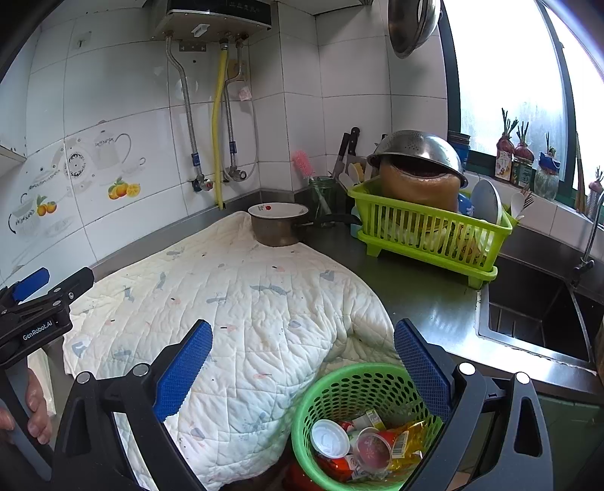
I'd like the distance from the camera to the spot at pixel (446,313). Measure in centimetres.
40.8 cm
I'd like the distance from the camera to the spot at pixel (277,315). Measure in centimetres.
43.9 cm
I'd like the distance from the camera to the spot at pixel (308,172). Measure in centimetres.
73.8 cm
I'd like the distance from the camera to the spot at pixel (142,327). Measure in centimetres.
40.8 cm
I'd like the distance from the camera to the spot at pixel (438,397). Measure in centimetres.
6.2 cm
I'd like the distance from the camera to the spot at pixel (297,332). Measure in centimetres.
39.7 cm
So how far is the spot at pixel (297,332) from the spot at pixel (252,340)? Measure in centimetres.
8.1 cm
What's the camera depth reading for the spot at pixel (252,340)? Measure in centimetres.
38.6 cm
